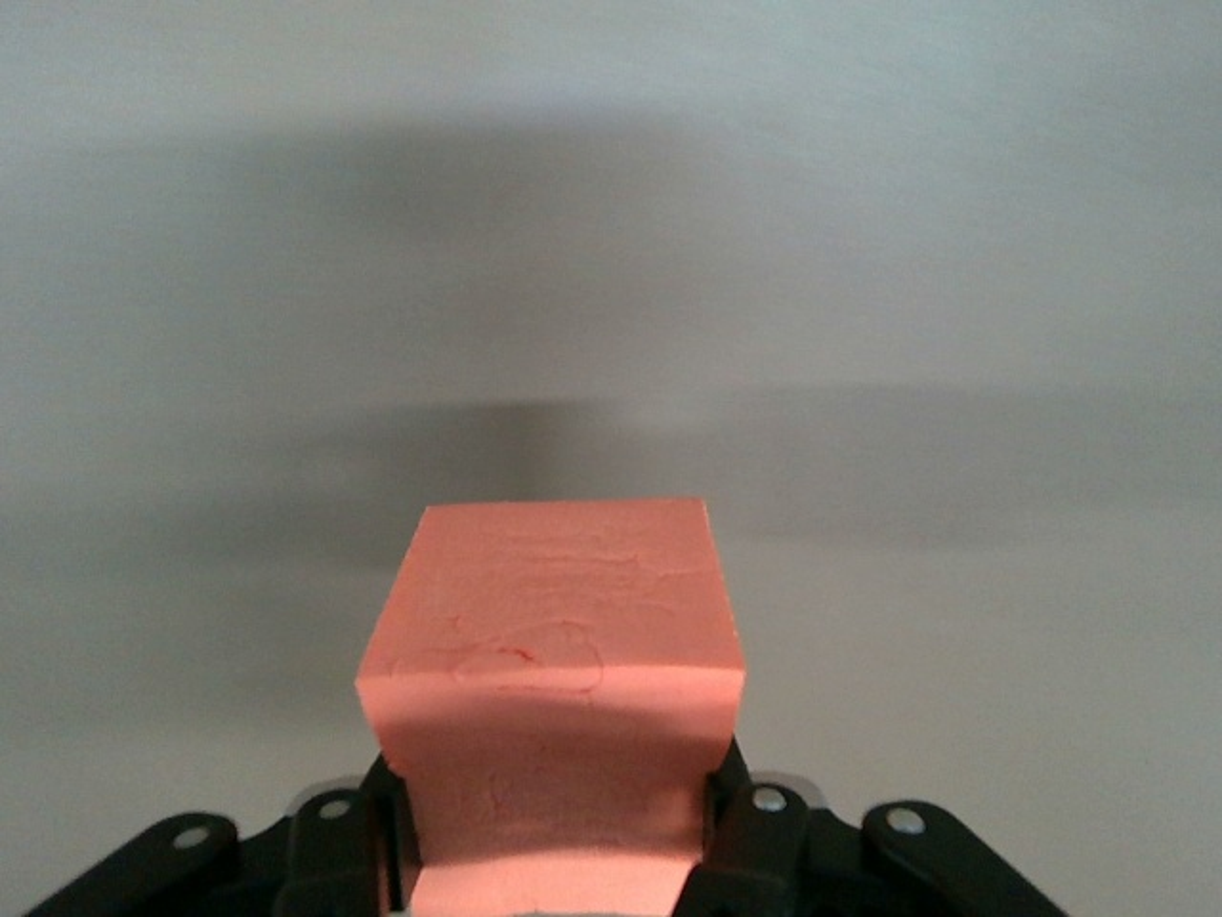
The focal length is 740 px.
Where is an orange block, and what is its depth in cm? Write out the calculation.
Location: (548, 682)
Edge pixels: (365, 710), (738, 705)
Size in pixels = sqrt((738 - 365)^2 + (710 - 705)^2) = 373 px
Real size ≈ 6.1 cm
Distance = focal length * real size / size in pixels = 740 * 6.1 / 373 = 12.1 cm
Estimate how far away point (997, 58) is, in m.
0.212
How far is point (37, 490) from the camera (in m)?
0.288
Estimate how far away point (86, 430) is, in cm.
27.6
